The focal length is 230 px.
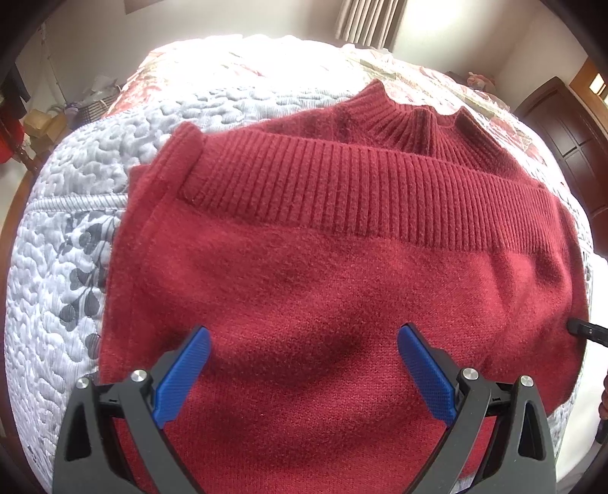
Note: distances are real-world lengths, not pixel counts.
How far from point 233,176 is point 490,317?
0.207 meters

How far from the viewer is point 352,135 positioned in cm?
16.9

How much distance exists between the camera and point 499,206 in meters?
0.140

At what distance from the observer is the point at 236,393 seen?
0.368ft

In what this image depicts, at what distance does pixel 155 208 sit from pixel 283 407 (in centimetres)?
14.7

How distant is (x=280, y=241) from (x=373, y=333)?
0.079 metres

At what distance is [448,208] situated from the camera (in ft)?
0.463

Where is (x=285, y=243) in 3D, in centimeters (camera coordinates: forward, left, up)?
(13.8, 1.1, 0.7)

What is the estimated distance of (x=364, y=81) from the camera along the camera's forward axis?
26.08 inches

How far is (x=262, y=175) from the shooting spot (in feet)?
0.484

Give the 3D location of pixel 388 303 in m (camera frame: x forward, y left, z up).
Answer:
(0.131, -0.051, -0.029)

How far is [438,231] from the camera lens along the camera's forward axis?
140 millimetres

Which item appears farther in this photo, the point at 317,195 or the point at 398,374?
the point at 317,195

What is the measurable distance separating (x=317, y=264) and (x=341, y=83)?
2.615ft

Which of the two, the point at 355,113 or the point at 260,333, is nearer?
the point at 260,333

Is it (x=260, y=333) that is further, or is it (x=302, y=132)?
(x=302, y=132)

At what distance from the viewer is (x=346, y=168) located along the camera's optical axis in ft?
0.486
